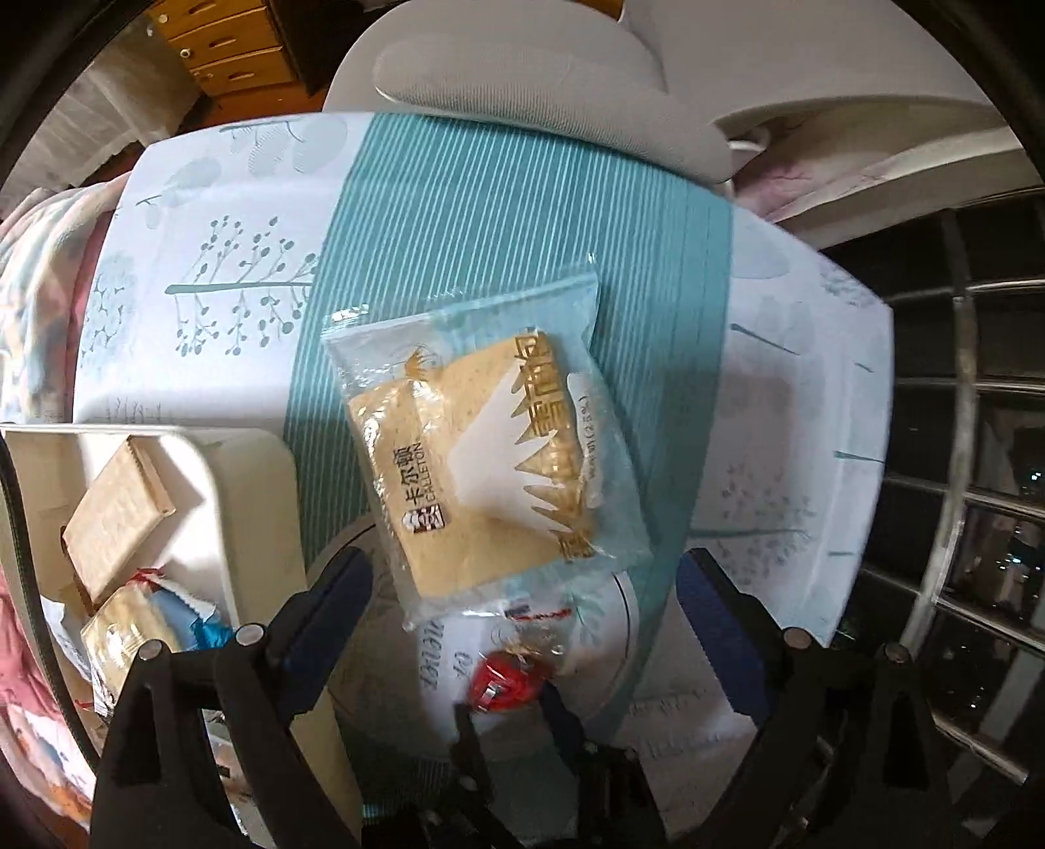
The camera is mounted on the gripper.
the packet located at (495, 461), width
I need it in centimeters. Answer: I'd put it at 12.8 cm.
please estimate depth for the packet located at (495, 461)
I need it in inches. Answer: Estimated at 7.5 in.
